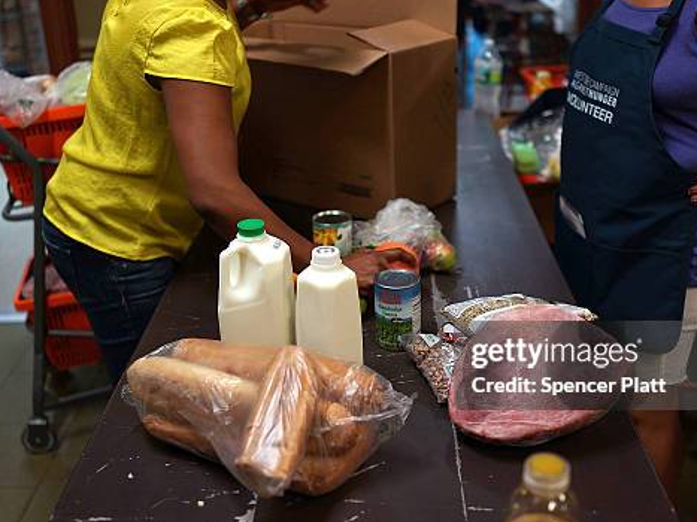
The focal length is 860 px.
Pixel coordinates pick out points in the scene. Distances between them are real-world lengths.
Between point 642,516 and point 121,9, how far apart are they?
120cm

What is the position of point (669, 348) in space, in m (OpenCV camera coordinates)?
(0.69, 0.19, 1.82)

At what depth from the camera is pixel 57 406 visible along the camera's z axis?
2767 millimetres

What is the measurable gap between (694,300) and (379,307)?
0.76m

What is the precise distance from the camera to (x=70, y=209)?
1.80 meters

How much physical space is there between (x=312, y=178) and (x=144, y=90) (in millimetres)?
597

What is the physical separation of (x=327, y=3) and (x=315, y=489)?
1.40 metres

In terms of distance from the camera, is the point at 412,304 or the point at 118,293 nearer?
the point at 412,304

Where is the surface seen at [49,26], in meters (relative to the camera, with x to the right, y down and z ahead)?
(-1.18, -0.93, 3.42)

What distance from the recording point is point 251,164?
7.24 ft

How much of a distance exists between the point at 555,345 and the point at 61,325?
74.8 inches

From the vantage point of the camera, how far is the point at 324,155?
6.66 feet

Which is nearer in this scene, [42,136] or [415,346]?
[415,346]

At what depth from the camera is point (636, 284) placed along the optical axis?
1.78 meters

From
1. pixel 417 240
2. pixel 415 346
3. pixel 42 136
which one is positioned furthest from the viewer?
pixel 42 136

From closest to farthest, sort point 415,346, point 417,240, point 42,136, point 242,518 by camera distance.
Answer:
point 242,518, point 415,346, point 417,240, point 42,136

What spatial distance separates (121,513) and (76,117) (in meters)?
1.52

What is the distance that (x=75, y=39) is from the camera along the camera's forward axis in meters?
3.47

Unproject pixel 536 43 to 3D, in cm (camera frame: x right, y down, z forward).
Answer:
(84, -97, 381)

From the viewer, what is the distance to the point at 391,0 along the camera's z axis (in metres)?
2.07

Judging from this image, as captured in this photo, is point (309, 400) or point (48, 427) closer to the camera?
point (309, 400)

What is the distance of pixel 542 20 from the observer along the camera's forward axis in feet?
12.5

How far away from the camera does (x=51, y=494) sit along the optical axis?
8.23ft
